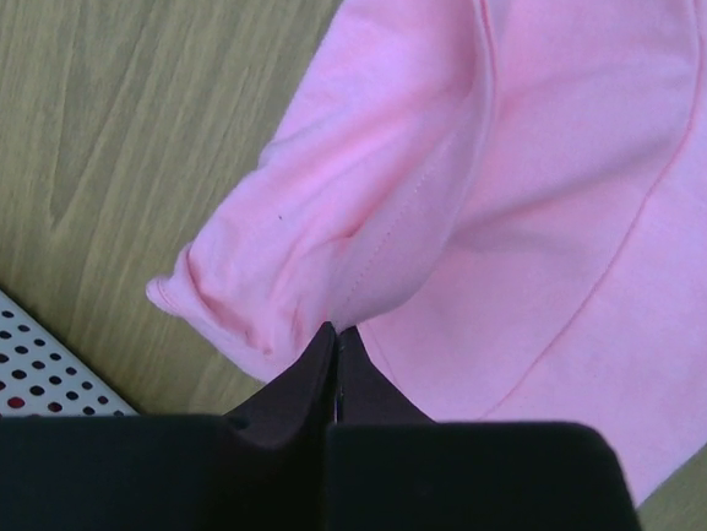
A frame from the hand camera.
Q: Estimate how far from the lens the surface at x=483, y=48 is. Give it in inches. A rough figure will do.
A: Roughly 7 in
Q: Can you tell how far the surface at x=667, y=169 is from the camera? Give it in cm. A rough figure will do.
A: Roughly 17 cm
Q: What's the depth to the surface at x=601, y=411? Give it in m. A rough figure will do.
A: Roughly 0.19 m
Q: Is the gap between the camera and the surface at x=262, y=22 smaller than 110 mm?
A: No
